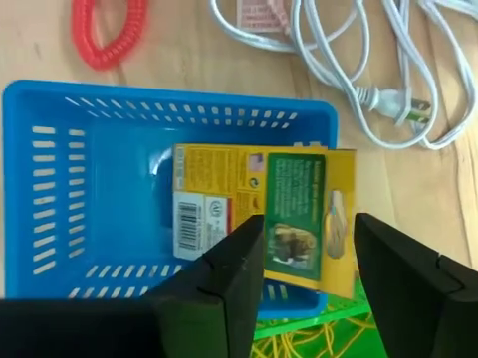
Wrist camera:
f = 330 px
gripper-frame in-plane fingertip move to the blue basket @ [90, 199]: Left: 0.13 m, then down: 0.03 m.
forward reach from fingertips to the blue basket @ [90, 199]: 0.09 m.
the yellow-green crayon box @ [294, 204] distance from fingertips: 0.05 m.
